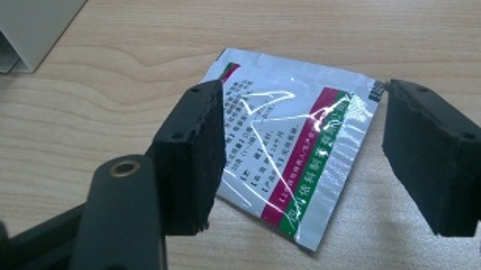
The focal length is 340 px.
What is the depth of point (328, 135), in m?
0.134
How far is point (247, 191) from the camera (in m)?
0.127
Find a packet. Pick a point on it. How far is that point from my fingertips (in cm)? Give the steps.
Where the fingertips would meet: at (302, 105), depth ≈ 11.2 cm
Packet: at (300, 105), depth ≈ 14.2 cm
Forward = object depth - fingertip depth = 14.2 - 11.2 = 3.0 cm
Right of the fingertips ≈ 0.2 cm
Down from the fingertips ≈ 0.2 cm
Distance = √(forward² + right² + down²) = √(3.0² + 0.2² + 0.2²) = 3.0 cm
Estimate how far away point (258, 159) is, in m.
0.133
